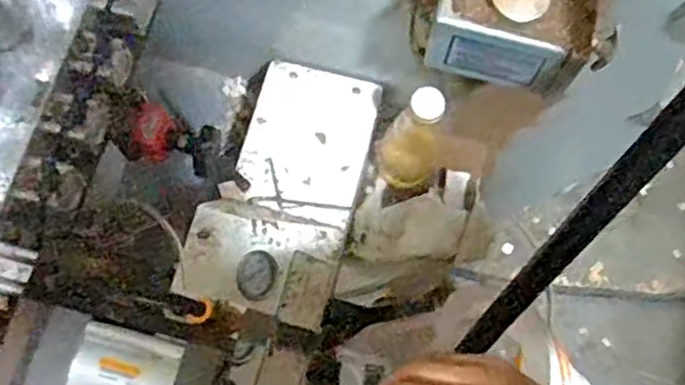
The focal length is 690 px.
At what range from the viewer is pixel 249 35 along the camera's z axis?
0.957 metres

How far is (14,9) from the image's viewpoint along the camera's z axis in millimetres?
680

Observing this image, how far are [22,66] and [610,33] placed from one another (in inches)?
22.14

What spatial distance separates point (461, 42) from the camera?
624 mm

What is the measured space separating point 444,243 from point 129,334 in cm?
50.7

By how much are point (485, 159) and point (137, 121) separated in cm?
48.2

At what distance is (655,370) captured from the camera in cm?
152.2

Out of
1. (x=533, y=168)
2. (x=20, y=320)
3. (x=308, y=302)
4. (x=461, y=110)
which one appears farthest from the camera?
(x=533, y=168)

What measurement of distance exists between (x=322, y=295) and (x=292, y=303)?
1.87 inches

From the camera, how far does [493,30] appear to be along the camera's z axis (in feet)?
1.973

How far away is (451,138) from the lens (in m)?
0.954

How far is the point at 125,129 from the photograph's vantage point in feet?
2.511

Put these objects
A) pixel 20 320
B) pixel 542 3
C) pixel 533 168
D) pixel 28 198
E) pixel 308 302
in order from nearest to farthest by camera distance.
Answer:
pixel 20 320
pixel 542 3
pixel 28 198
pixel 308 302
pixel 533 168

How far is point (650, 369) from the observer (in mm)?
1521

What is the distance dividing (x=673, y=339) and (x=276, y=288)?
113.5 cm

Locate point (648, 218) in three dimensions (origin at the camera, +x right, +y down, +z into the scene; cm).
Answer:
(70.6, 5.9, 160.3)

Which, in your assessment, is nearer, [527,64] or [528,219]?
[527,64]

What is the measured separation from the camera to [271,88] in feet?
2.982

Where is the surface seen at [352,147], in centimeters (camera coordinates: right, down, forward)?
(1.3, -5.8, 88.5)

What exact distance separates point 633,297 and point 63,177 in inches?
50.40

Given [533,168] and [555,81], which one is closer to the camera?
[555,81]

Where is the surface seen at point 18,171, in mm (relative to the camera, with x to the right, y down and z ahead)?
(-310, -20, 664)
